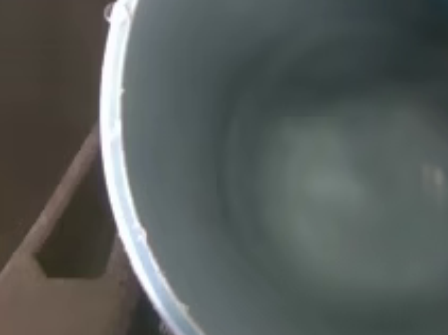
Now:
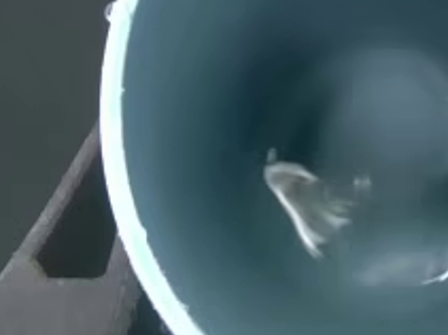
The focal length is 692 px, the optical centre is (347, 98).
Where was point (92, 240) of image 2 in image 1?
on the gripper
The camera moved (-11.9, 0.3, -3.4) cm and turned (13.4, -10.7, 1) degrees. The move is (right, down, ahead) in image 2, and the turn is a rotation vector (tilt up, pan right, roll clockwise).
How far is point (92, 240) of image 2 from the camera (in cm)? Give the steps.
In image 1: it moves with the camera, so can't triangulate
Depth ~ 9.9 cm
